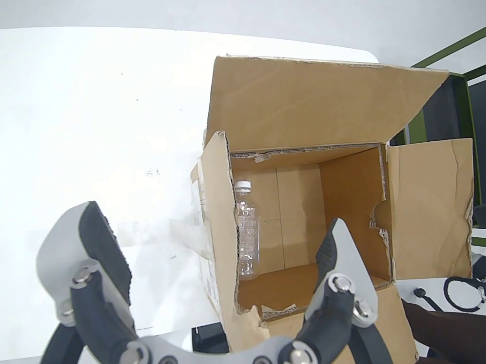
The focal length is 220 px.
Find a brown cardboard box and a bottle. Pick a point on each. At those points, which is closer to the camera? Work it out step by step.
Brown cardboard box: pixel (307, 130), depth ≈ 28.8 cm
Bottle: pixel (247, 220), depth ≈ 42.5 cm
Depths: 28.8 < 42.5
Closer: brown cardboard box
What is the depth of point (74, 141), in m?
0.390
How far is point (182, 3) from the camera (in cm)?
101.5
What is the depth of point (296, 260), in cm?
49.0
